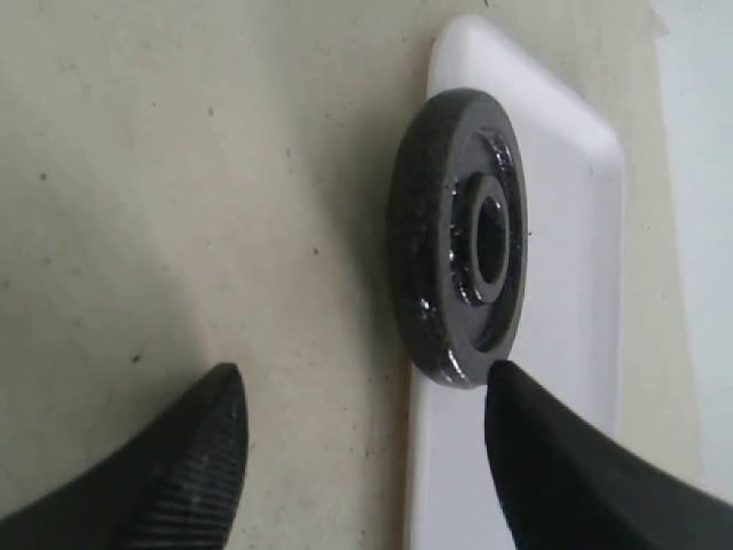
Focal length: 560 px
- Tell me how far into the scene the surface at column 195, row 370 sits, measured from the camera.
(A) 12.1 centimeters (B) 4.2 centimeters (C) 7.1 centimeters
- A
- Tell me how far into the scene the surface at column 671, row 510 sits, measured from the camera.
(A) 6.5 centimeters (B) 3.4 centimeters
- A
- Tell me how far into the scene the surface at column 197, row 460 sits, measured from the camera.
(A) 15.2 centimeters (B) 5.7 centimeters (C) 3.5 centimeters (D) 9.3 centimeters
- D
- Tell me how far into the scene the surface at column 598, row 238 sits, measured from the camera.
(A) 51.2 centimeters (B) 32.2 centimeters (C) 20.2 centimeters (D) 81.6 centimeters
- B
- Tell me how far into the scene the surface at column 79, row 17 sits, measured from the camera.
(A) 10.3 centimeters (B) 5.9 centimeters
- A
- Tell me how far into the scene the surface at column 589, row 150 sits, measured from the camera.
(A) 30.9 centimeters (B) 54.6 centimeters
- A
